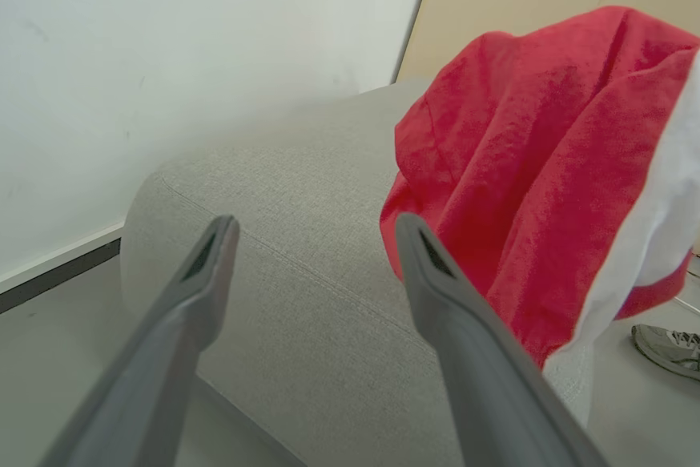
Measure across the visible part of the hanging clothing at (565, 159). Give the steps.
Real size ≈ 15.7 cm
Edge pixels: (442, 69), (690, 251)
Size in pixels = √((690 − 442)² + (251 − 69)²) = 308 px
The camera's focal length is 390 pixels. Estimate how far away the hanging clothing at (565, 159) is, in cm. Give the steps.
Distance = focal length × real size / size in pixels = 390 × 15.7 / 308 = 19.9 cm
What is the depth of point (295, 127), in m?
0.604
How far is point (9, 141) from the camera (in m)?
0.526
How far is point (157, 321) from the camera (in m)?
0.074
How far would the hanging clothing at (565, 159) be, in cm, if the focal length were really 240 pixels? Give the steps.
Distance = focal length × real size / size in pixels = 240 × 15.7 / 308 = 12.2 cm
